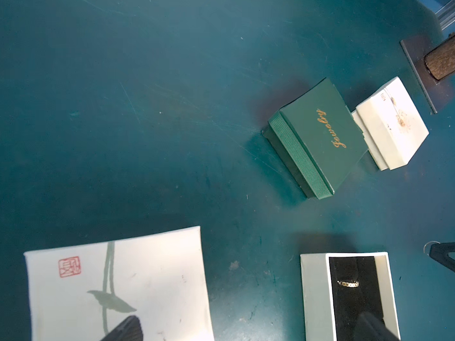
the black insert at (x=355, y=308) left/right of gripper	right
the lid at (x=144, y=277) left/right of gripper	left
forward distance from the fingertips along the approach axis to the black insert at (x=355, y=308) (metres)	0.07
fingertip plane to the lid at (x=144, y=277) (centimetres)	3
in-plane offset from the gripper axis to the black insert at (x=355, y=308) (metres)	right 0.10; down 0.09
